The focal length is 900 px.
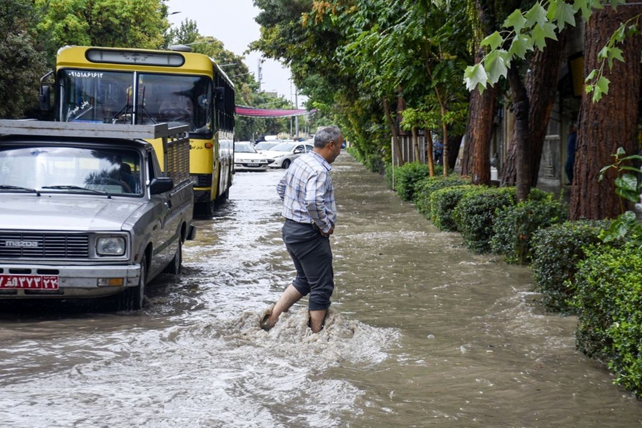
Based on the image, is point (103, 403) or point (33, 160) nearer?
point (103, 403)

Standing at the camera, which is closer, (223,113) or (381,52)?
(381,52)

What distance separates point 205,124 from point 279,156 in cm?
3175

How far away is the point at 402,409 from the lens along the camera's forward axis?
5.81m

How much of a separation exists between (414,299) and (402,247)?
4635 mm

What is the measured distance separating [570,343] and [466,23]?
9.13m

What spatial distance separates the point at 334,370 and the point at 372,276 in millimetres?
4972

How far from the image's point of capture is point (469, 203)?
44.2ft

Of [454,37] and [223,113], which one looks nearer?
[454,37]

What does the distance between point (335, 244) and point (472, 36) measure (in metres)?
4.27

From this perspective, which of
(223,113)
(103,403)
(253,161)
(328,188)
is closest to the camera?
(103,403)

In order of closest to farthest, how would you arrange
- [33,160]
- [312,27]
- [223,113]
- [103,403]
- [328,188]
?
1. [103,403]
2. [328,188]
3. [33,160]
4. [223,113]
5. [312,27]

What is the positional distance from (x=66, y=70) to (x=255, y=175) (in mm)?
25645

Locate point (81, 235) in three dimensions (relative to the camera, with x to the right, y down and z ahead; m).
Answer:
(-2.15, 0.19, 8.04)

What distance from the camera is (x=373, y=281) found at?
37.0 feet

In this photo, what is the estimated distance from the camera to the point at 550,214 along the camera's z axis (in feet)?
37.0

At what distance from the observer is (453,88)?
741 inches

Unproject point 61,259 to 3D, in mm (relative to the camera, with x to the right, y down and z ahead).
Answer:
(-2316, 404, 8008)

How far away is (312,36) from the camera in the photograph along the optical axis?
1189 inches

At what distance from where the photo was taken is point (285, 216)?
7.34 metres

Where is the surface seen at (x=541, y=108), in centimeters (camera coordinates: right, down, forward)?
(356, -171, 1449)

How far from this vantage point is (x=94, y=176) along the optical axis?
9.39 m

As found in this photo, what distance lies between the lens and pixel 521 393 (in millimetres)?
6102
